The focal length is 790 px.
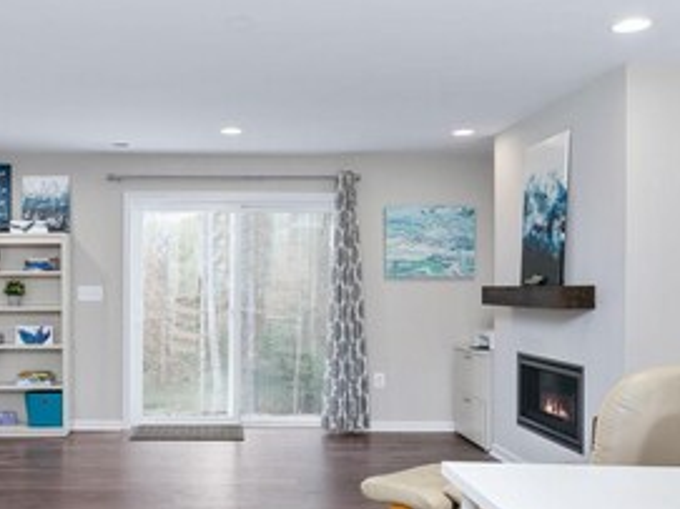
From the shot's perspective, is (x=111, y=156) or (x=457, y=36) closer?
(x=457, y=36)

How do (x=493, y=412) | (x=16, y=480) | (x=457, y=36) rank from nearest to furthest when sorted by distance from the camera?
1. (x=457, y=36)
2. (x=16, y=480)
3. (x=493, y=412)

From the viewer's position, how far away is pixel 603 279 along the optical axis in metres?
4.35

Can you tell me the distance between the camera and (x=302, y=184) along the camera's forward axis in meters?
6.60

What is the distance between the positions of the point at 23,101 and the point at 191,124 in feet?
3.72

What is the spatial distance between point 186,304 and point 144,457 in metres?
1.57

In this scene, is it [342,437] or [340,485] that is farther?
[342,437]

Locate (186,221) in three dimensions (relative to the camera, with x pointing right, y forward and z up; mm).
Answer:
(-1304, 6531, 271)

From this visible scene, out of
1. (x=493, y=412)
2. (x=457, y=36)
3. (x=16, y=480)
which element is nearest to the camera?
(x=457, y=36)

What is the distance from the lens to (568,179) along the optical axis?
4.78 metres

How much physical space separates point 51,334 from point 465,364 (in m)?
3.35

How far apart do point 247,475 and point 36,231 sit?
8.99 feet

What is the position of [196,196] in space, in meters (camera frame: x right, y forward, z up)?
(-1.21, 6.47, 0.47)

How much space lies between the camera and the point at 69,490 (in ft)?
14.3

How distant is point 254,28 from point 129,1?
23.2 inches

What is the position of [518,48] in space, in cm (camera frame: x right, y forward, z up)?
(80, 390, 95)

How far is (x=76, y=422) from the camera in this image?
6.28 metres

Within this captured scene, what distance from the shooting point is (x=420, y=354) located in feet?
22.0

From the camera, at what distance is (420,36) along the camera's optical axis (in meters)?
3.64

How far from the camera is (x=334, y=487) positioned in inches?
183

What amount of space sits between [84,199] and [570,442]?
4134mm

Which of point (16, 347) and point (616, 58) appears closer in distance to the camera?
point (616, 58)

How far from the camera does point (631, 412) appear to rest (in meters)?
2.55
